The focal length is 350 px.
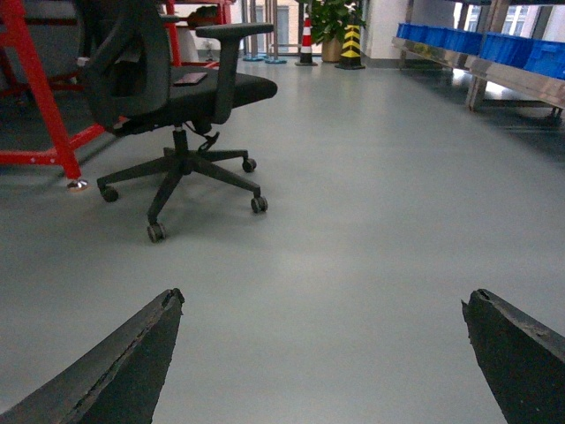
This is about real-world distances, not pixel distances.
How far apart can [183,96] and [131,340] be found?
40.95 inches

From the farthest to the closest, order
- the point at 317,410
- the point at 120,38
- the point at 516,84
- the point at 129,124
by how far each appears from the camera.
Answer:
1. the point at 516,84
2. the point at 129,124
3. the point at 120,38
4. the point at 317,410

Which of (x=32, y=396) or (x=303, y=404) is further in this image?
(x=303, y=404)

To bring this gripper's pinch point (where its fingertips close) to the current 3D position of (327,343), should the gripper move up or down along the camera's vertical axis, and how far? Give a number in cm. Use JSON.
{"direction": "down", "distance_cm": 25.8}

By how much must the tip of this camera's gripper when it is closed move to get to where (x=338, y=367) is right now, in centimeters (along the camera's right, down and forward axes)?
(9.5, 29.2, 64.7)

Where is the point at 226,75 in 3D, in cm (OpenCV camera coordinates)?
(-18.3, -42.0, 103.0)

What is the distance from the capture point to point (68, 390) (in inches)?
2.58

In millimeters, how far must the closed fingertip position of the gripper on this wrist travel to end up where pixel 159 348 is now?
45

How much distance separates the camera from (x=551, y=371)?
6.9 cm

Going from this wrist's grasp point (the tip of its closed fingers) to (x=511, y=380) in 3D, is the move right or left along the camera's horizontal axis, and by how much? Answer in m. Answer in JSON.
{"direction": "right", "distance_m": 0.042}

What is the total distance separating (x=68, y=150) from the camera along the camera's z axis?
1376 millimetres

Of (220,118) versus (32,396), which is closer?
(32,396)

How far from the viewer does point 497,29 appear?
226.8 centimetres

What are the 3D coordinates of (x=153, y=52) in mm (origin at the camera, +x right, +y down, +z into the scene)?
(-363, -446, 941)

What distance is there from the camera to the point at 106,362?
7.2 centimetres

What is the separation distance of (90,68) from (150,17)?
223 mm

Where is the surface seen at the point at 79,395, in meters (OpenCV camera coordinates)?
(-0.038, 0.032, 0.064)

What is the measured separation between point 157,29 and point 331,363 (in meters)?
0.93

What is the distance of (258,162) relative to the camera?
1693 mm

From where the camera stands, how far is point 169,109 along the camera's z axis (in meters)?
1.00

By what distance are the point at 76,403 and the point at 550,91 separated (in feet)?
6.69

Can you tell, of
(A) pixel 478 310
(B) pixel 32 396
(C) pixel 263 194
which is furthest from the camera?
(C) pixel 263 194

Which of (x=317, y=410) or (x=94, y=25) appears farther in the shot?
(x=94, y=25)

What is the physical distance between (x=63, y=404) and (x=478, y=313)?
0.310 ft

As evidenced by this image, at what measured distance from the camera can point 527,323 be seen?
81 millimetres

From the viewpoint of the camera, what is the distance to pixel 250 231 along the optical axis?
1.18m

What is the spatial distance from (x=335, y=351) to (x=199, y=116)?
30.45 inches
